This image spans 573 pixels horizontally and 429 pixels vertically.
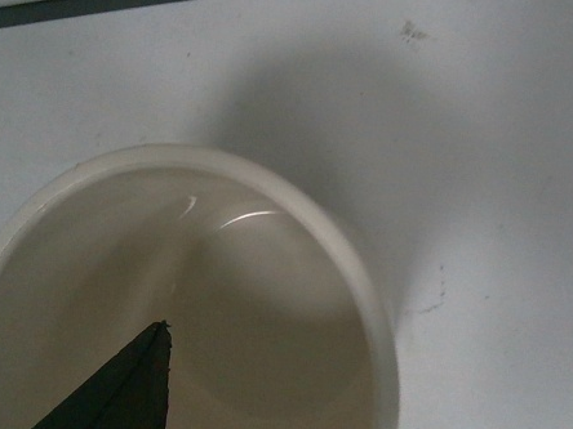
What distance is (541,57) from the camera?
177 millimetres

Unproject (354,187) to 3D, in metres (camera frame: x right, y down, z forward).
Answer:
(0.025, -0.010, 0.190)

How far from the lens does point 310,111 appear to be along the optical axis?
0.195 m

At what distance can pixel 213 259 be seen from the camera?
0.194 metres

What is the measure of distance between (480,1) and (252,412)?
0.562ft

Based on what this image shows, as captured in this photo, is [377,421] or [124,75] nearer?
[377,421]

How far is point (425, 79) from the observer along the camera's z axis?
186 millimetres

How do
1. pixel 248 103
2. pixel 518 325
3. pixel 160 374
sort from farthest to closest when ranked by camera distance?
pixel 248 103 > pixel 518 325 > pixel 160 374

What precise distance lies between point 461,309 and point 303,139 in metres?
0.085

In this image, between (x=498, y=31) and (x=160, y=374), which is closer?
(x=160, y=374)

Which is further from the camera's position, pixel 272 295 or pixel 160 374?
pixel 272 295

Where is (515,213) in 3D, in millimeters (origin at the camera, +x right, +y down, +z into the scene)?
(81, 0, 177)

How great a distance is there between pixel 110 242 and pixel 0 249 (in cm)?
3.5

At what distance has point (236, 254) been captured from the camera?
193mm

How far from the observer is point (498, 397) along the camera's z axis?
0.574 ft

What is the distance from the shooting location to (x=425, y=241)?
0.183 m

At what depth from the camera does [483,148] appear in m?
0.180

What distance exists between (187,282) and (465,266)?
0.101 metres

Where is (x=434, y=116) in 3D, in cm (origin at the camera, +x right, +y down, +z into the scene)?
(5.4, -3.6, 18.5)

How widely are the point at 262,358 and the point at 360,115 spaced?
9.7 centimetres

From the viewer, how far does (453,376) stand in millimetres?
179

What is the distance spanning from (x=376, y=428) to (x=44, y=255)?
88mm

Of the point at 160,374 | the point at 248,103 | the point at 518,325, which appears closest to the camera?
the point at 160,374
